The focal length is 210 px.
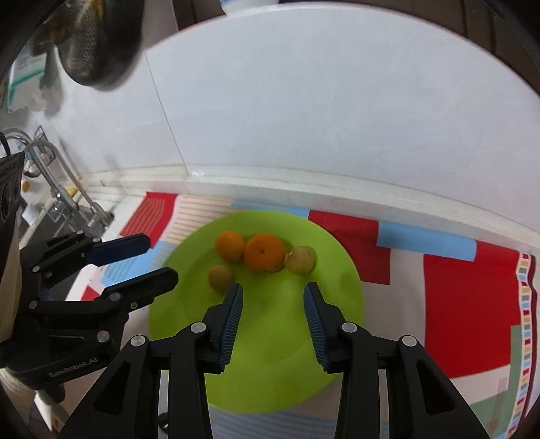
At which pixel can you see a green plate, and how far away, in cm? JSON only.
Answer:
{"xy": [280, 355], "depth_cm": 16.2}

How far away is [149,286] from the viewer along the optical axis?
0.347 feet

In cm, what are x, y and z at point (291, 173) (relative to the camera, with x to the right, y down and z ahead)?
(2.2, -6.9, 23.8)

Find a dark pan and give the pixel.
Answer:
(98, 41)

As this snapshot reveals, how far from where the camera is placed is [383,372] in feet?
0.48

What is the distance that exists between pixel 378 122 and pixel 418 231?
5.44 inches

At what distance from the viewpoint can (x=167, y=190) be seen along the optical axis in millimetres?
310

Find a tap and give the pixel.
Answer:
(61, 189)

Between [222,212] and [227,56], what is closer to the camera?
[227,56]

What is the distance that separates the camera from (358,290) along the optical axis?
17.6 centimetres

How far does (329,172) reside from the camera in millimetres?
222

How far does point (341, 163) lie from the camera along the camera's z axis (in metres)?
0.21

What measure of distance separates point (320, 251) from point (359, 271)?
0.05 metres

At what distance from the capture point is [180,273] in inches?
8.53

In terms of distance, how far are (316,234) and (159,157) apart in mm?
265

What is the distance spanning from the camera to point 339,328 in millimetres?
76

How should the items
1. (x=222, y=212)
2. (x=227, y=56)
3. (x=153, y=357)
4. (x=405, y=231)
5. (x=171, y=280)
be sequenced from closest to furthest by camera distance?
(x=153, y=357)
(x=171, y=280)
(x=227, y=56)
(x=405, y=231)
(x=222, y=212)

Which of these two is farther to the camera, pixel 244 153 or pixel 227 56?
pixel 244 153

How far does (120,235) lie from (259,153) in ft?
0.84

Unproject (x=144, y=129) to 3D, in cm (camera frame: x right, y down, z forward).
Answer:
(-19.2, -15.3, 23.9)
